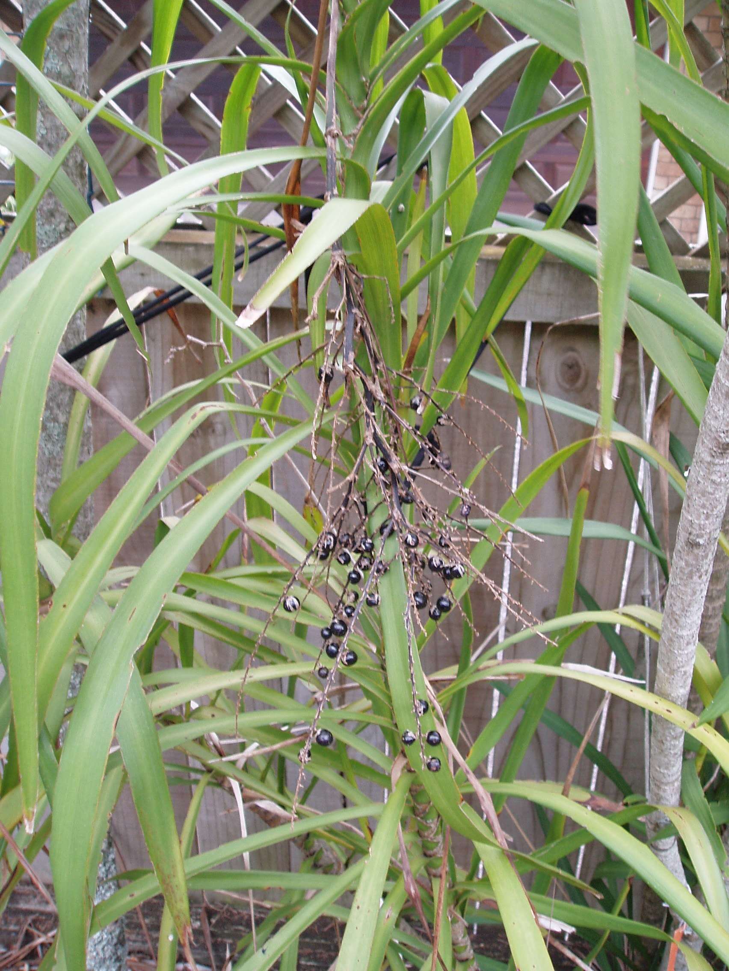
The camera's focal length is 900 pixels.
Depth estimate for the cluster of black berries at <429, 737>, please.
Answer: 55cm
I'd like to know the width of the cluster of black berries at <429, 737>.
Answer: 2cm
